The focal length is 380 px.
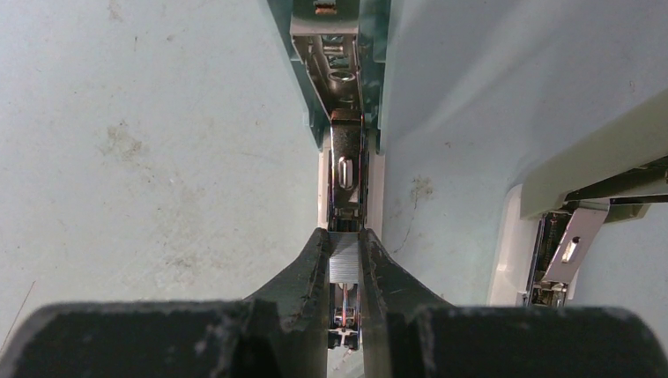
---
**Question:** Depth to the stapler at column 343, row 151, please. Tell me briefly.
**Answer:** 0.13 m.

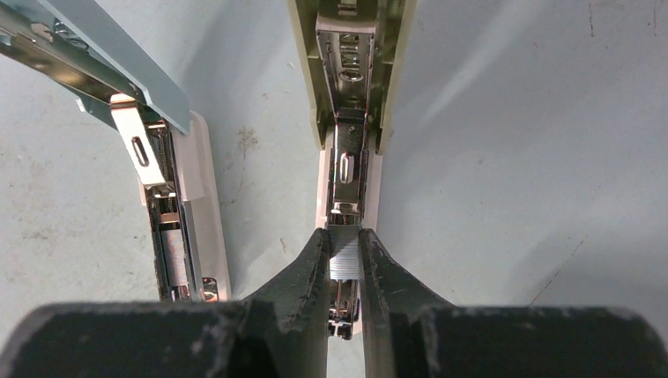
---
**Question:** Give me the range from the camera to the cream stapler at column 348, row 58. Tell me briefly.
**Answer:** It's about 0.10 m away.

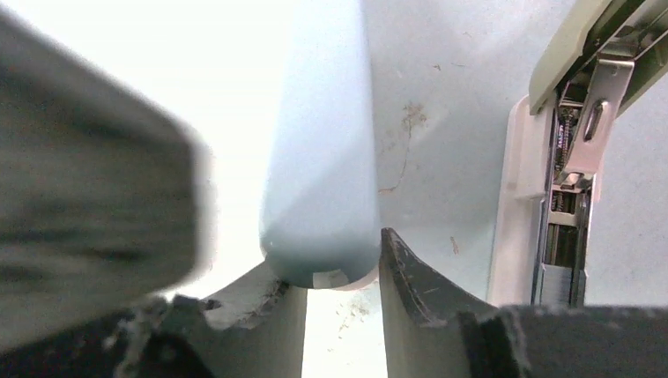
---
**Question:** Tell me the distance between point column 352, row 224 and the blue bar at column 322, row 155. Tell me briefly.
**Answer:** Estimated: 0.02 m.

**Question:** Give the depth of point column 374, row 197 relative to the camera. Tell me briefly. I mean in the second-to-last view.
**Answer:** The depth is 0.17 m.

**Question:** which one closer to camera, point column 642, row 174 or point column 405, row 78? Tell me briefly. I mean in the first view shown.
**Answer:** Point column 642, row 174, by the look of it.

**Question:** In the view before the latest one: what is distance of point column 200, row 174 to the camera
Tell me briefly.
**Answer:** Its depth is about 0.18 m.

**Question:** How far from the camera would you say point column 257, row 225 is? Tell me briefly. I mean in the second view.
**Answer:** Somewhere near 0.20 m.

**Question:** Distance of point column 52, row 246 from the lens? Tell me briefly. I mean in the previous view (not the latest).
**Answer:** Close to 0.21 m.

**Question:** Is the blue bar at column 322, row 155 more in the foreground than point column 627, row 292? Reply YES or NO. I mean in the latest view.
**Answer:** YES

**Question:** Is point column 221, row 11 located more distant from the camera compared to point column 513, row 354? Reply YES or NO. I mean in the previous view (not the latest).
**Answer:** YES

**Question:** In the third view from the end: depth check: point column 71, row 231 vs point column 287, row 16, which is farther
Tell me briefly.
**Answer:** My answer is point column 71, row 231.

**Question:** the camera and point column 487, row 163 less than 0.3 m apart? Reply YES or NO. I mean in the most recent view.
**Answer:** YES

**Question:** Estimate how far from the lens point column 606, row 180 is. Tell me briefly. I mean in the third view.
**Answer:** It's about 0.15 m away.

